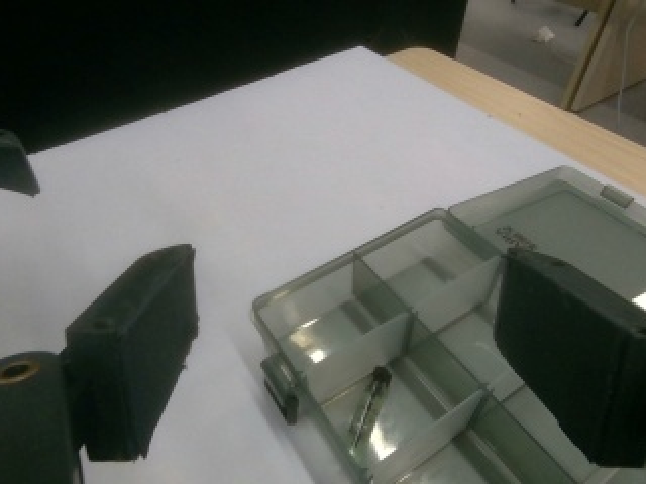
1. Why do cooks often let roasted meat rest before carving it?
Resting helps the meat hold on to more of its juices when it is cut.
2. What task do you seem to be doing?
Probably handling a small item in a compartment box
3. Is point x=150, y=337 nearer to the camera than point x=638, y=53, or the other way round? Return JSON.
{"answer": "point x=150, y=337"}
4. Camera distance of the box at pixel x=445, y=293? (in millimeters) Return JSON.
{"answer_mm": 226}
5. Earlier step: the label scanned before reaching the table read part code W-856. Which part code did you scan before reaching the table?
W-856
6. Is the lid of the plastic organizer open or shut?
The lid is open.
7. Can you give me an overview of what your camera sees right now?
I see a pale tabletop with a translucent plastic organizer divided into compartments, and a small clear and dark item lies in one of them. My dark gripper fingers show at the sides of the view. Beyond the table there is a dark area and a bit of the floor.
